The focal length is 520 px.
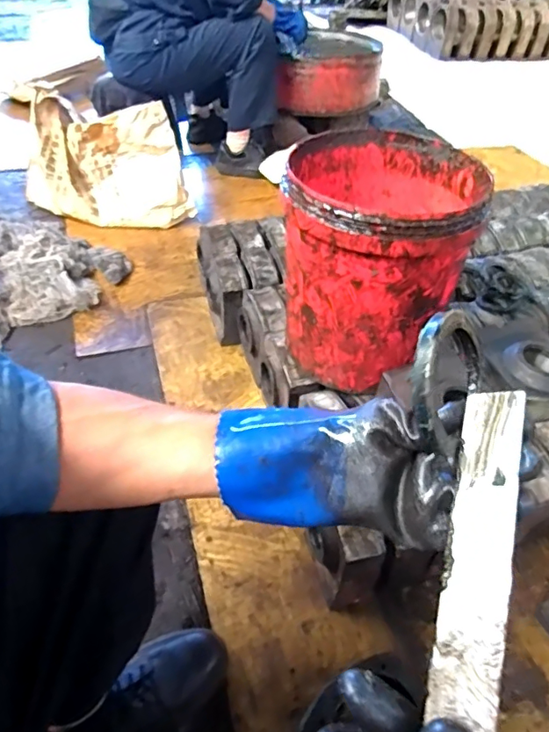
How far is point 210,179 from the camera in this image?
220.7 centimetres

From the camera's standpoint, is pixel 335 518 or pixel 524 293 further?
pixel 524 293

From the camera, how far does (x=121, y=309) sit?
4.732ft

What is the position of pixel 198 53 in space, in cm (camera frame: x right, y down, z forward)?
(-26.2, -107.3, 183.0)

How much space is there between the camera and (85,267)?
1.565 m

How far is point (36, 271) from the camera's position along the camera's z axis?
4.666ft

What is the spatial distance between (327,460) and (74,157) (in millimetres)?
1746

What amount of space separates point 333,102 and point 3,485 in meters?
2.255

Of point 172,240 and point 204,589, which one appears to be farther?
point 172,240

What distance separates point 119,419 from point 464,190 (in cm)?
74.6

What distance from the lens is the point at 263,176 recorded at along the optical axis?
7.155 feet

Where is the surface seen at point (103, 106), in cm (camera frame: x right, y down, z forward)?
(-66.2, -99.8, 205.4)

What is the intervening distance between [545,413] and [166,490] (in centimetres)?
74.5

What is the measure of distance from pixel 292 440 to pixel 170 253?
1413mm

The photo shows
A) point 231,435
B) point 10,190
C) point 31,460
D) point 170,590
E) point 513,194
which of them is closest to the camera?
point 31,460

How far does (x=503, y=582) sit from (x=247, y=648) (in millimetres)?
620

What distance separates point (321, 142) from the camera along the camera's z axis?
35.02 inches

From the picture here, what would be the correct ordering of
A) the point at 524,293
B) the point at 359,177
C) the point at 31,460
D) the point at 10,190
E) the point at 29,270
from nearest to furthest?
the point at 31,460
the point at 359,177
the point at 524,293
the point at 29,270
the point at 10,190

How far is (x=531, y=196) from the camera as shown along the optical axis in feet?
5.455

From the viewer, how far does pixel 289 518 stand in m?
0.392

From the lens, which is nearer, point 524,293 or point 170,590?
point 170,590

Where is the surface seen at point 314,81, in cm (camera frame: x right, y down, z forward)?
(16.1, -112.7, 209.9)

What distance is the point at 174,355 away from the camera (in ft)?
4.261
